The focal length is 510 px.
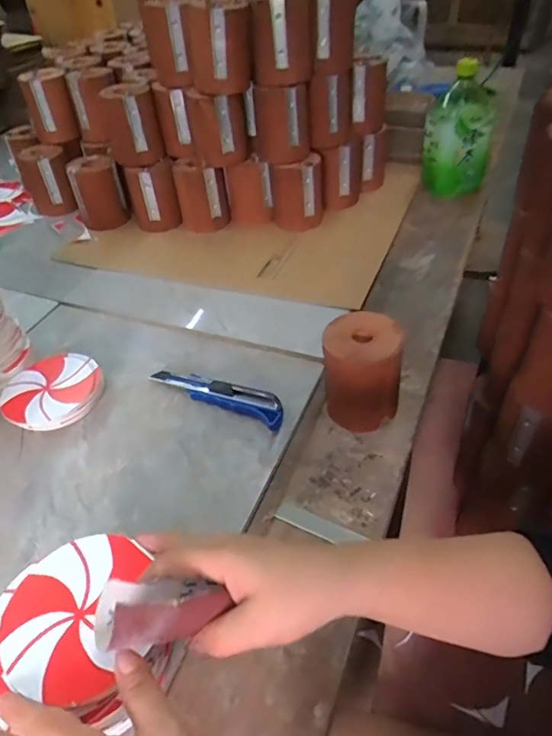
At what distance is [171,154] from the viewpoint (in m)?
0.83

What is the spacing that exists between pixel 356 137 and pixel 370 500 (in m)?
0.61

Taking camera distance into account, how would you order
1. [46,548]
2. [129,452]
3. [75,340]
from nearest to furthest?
[46,548] → [129,452] → [75,340]

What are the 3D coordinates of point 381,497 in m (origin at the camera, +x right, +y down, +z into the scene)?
(0.099, 0.122, 0.483)

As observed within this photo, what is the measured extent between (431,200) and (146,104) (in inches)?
19.06

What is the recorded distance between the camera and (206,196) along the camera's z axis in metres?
0.81

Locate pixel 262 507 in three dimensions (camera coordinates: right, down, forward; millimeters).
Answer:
(-13, 131, 482)

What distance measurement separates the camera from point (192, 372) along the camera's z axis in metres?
0.60

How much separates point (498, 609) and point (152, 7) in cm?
82.0

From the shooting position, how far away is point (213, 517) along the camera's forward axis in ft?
1.53

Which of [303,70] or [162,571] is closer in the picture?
[162,571]

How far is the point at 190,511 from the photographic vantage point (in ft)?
1.54

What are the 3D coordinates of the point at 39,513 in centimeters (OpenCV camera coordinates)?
(-22.2, 13.6, 48.1)

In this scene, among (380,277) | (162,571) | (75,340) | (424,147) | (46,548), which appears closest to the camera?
(162,571)

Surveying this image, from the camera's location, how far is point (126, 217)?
2.799 feet

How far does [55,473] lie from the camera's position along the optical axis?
513 mm

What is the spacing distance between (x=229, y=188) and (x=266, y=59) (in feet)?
0.62

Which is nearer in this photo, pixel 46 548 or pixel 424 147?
pixel 46 548

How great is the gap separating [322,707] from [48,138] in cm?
93.6

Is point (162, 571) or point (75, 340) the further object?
point (75, 340)

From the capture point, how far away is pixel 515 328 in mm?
458

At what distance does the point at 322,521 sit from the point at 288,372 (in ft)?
0.59

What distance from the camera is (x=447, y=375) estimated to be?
0.87 m
